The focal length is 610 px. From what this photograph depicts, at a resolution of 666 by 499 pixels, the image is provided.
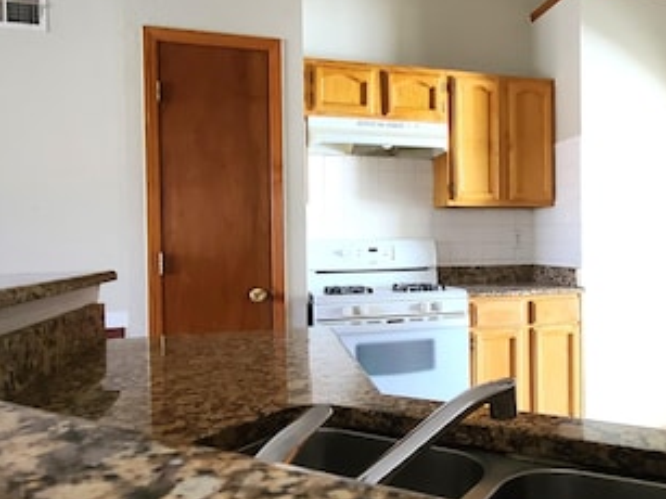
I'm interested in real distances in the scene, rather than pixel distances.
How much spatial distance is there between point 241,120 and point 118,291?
3.83ft

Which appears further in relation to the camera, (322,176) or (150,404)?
(322,176)

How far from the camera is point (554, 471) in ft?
2.58

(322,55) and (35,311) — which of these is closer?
(35,311)

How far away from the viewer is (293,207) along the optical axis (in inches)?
119

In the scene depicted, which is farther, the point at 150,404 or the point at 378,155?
the point at 378,155

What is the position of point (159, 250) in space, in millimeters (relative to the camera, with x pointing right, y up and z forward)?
(-723, -6, 2926)

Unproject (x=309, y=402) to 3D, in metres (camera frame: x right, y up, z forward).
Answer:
(-0.03, -0.25, 1.04)

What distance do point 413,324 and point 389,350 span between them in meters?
0.18

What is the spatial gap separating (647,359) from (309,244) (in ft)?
6.86

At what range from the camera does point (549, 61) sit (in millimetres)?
3626

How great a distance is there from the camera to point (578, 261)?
325 centimetres

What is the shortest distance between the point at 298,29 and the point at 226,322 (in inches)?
56.4

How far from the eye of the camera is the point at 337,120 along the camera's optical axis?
3230 millimetres

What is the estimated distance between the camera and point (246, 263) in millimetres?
3014

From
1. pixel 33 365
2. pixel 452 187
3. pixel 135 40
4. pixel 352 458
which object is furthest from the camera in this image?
pixel 452 187

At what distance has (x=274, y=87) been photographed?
9.91 ft

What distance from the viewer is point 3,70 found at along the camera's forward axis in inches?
138

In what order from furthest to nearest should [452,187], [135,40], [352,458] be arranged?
[452,187] > [135,40] > [352,458]

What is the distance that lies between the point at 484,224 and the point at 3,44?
8.97ft

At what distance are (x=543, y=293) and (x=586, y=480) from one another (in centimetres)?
256

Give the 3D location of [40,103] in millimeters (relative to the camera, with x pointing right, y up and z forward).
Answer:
(-1435, 750, 3531)

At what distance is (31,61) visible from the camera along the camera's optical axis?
3526 mm
